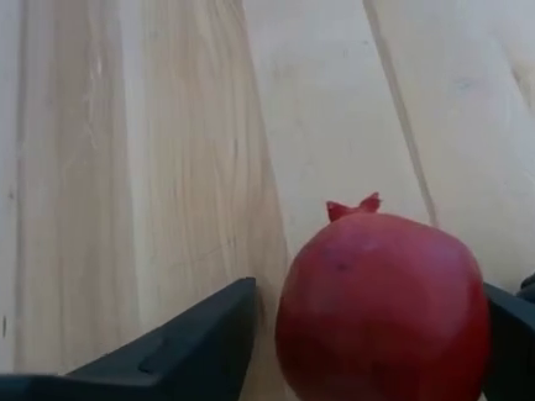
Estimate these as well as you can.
1. State the distance between the gripper fingertips and the red pomegranate. Give it in cm. Answer in a sentence.
It's 4.3 centimetres.
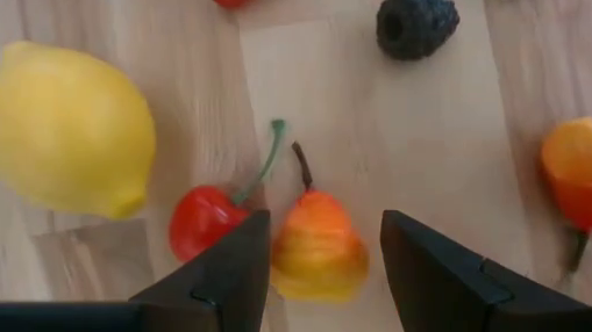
2. State the distance between the gripper fingertips and the dark berry. Give it in cm. Answer in a sentence.
It's 6.7 centimetres.
